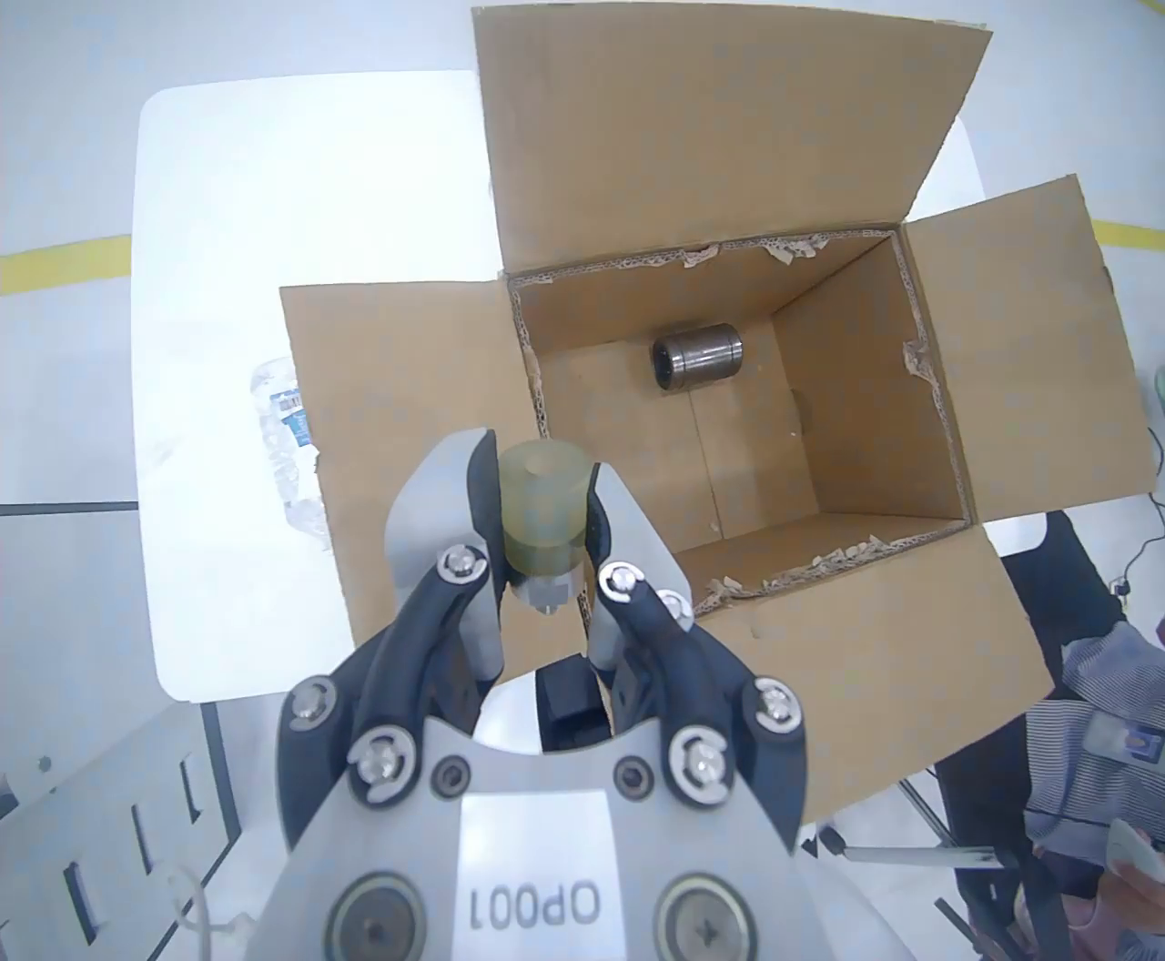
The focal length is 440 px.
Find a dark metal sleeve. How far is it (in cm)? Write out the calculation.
Position in the image: (695, 362)
Edges: (652, 368), (742, 346)
Span in the image = sqrt((742 - 652)^2 + (368 - 346)^2) = 93 px
Real span ≈ 8.3 cm
Depth = focal length * real span / span in the image = 440 * 8.3 / 93 = 39.3 cm
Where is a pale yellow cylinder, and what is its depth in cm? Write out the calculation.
Position in the image: (546, 520)
Edges: (536, 577), (547, 440)
Span in the image = sqrt((547 - 536)^2 + (577 - 440)^2) = 137 px
Real span ≈ 3.7 cm
Depth = focal length * real span / span in the image = 440 * 3.7 / 137 = 11.9 cm
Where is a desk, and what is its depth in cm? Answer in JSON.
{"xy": [209, 227], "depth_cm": 38.9}
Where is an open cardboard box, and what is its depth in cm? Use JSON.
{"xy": [1018, 362], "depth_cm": 28.2}
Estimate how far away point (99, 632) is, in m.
0.614
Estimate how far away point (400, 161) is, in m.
0.419
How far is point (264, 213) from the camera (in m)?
0.397
